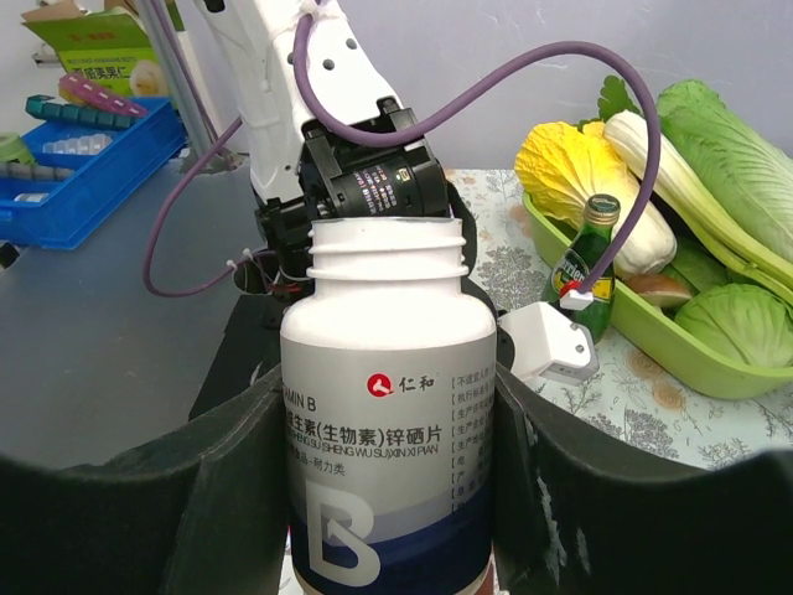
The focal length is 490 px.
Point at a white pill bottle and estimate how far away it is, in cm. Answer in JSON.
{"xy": [389, 350], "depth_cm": 9.2}
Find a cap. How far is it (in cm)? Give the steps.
Location: (601, 211)
Edge pixels: (586, 206), (619, 213)
Size in the image = sqrt((619 - 586)^2 + (213 - 206)^2) = 34 px
True size: about 2.6 cm
Depth = focal length * true size / size in the image = 490 * 2.6 / 34 = 37.5 cm
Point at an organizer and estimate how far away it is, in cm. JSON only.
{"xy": [56, 222], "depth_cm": 66.9}
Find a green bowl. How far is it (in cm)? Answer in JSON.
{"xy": [720, 377], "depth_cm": 42.4}
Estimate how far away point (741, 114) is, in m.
0.72
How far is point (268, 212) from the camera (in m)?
0.51
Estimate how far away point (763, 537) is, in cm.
3.7
